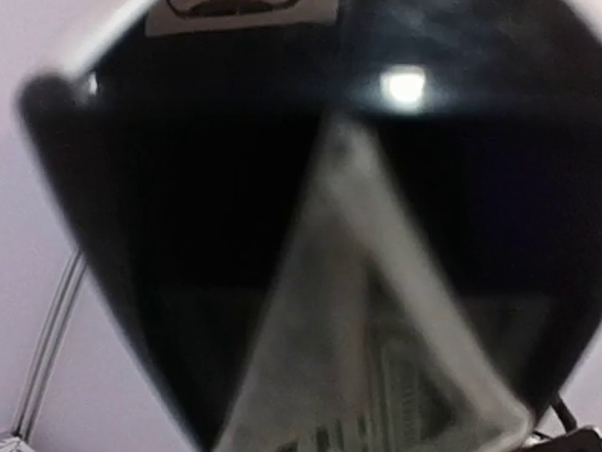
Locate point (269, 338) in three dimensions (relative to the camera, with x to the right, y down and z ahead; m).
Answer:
(-0.003, 0.010, 0.046)

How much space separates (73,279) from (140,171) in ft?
3.228

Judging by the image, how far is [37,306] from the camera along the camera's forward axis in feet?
2.822

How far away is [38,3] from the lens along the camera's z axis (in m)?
0.623

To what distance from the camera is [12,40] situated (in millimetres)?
611

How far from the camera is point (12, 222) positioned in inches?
29.33

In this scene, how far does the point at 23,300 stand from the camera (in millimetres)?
822

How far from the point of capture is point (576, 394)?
2.299 feet

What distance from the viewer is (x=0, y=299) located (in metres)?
0.767

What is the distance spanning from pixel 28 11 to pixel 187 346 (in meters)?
0.741

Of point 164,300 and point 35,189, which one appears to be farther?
point 35,189

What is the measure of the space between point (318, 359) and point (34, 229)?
87.2cm

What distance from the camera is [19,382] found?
86.4cm

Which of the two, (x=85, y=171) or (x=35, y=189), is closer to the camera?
(x=85, y=171)

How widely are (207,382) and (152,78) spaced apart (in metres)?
0.029

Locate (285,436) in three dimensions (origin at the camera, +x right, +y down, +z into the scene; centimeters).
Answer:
(-0.2, 2.2, 5.2)

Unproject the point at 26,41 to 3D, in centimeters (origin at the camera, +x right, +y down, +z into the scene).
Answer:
(-39.1, -25.3, 63.4)

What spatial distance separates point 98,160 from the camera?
0.038 m

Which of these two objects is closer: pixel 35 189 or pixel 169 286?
pixel 169 286
